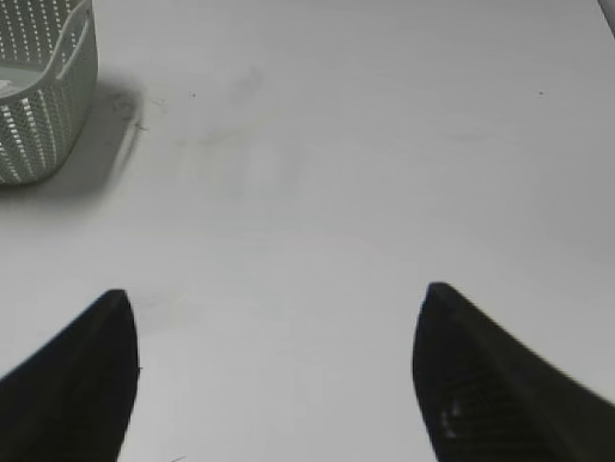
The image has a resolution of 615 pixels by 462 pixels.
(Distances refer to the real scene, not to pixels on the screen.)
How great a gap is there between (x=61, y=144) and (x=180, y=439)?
21.3 centimetres

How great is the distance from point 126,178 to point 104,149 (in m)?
0.04

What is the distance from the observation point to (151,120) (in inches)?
18.15

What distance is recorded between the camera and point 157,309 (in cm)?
35.2

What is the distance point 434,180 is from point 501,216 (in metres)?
0.05

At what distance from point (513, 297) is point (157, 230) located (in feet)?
0.76

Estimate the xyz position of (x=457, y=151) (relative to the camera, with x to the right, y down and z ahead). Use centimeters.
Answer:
(11.5, -6.1, 45.3)

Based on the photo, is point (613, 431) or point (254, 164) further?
point (254, 164)

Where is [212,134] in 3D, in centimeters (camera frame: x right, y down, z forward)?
(-7.4, -7.5, 45.5)

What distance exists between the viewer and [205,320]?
0.35 m

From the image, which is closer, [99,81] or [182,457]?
[182,457]

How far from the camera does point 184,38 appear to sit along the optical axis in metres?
0.54

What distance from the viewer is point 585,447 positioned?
0.226ft

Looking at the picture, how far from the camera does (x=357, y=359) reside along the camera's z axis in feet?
1.10

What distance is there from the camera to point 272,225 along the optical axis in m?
0.40

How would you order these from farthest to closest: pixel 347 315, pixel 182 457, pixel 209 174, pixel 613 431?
pixel 209 174
pixel 347 315
pixel 182 457
pixel 613 431

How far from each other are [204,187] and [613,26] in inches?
18.26

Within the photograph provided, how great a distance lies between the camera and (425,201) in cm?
41.8

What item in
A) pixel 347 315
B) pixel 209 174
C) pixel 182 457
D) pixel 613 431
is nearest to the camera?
pixel 613 431

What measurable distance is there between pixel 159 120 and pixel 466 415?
409 mm

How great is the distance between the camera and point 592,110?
0.49 m

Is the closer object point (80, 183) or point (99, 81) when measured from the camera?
point (80, 183)

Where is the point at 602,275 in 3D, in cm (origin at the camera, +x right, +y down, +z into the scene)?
(18.6, 2.8, 38.3)
